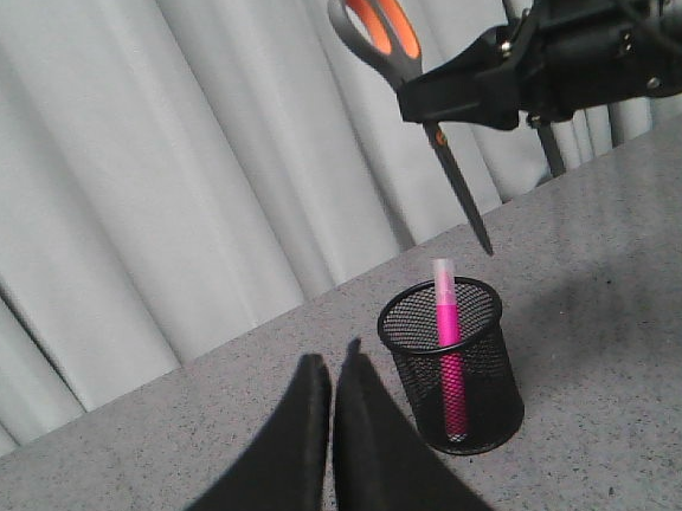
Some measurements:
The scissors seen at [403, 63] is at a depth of 346 mm.
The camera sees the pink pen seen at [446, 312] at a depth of 422 mm.
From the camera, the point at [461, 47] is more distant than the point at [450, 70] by 384 mm.
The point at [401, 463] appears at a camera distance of 77 mm.
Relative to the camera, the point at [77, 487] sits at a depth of 530 mm.
